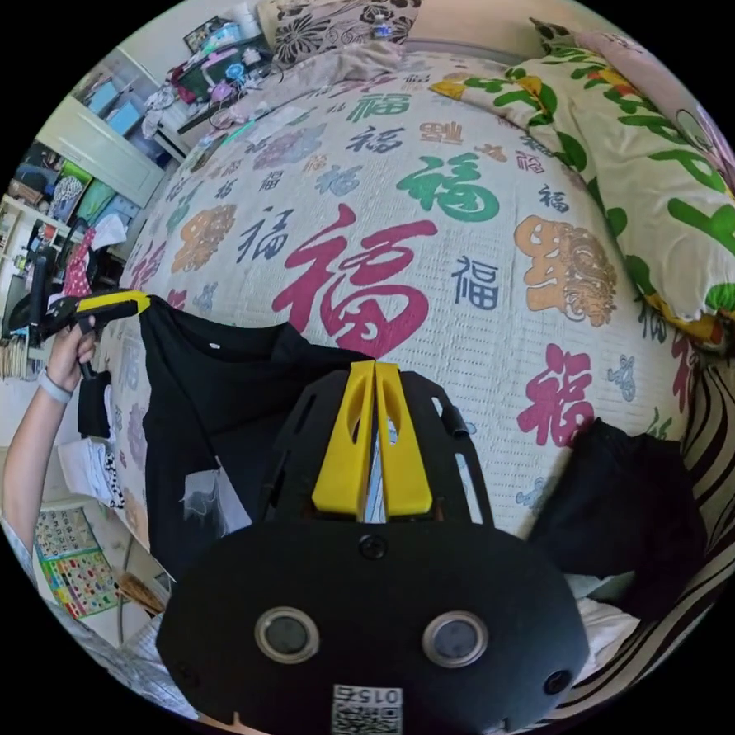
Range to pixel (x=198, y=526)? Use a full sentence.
In camera coordinates, pixel (x=198, y=526) has a depth of 0.275 meters.

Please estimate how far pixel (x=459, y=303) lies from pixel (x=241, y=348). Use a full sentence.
The direct distance between pixel (x=459, y=303) and pixel (x=241, y=348) works out to 0.267 meters.

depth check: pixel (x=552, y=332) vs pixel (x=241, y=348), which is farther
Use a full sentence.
Of the two, pixel (x=552, y=332) and pixel (x=241, y=348), the farther is pixel (x=241, y=348).

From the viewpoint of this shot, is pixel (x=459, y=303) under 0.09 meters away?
nope

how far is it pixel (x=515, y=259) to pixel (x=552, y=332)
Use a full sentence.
The straight-line distance between pixel (x=515, y=259) and pixel (x=552, y=332) is 0.095 meters.

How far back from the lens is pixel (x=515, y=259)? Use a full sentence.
By my estimate, pixel (x=515, y=259) is 0.223 meters from the camera.

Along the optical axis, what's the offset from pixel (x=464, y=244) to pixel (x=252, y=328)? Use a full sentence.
Relative to the camera, pixel (x=252, y=328) is deeper than pixel (x=464, y=244) by 0.037 meters.

